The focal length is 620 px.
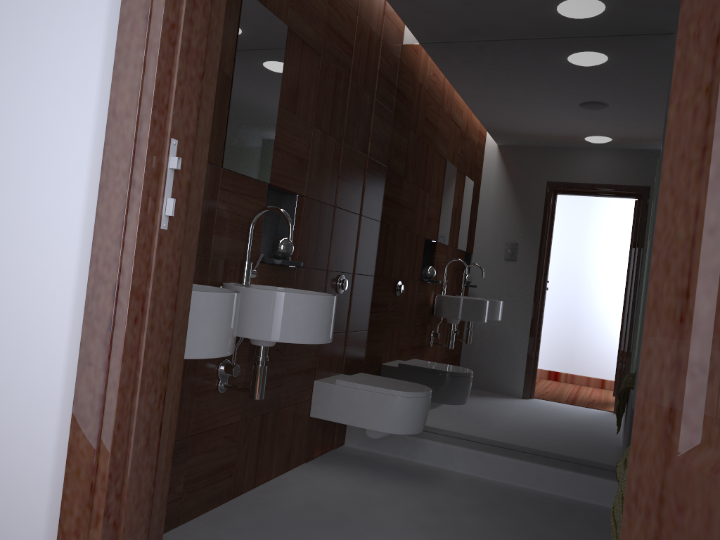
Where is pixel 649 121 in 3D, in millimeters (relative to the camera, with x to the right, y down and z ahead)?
(1442, -738, 3107)

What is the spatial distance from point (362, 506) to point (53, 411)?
5.94ft

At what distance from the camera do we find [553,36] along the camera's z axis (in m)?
3.29

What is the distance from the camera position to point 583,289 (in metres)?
3.18

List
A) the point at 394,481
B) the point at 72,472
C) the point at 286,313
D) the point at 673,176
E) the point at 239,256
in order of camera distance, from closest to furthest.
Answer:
1. the point at 673,176
2. the point at 72,472
3. the point at 286,313
4. the point at 239,256
5. the point at 394,481

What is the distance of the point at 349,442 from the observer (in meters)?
3.47

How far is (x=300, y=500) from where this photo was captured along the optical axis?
2.57 metres

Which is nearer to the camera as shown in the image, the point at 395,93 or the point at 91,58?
the point at 91,58

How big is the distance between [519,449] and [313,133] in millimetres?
1930

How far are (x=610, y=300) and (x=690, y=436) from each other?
9.09 ft

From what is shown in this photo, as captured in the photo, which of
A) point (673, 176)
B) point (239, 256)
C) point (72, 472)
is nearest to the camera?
point (673, 176)

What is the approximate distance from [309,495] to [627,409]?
162 cm

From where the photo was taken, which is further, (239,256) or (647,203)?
(647,203)

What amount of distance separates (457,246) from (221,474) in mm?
1757

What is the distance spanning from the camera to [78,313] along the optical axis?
1.00m

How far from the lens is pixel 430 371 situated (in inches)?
137

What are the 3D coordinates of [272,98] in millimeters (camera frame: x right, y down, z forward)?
(-343, -674, 2445)

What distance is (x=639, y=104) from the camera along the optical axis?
3128mm

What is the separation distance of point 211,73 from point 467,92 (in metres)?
2.65

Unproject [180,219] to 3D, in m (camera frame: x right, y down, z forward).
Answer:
(-0.28, -0.08, 0.97)

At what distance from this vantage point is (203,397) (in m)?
2.24

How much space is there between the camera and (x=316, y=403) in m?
3.04

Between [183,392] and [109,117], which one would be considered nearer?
[109,117]
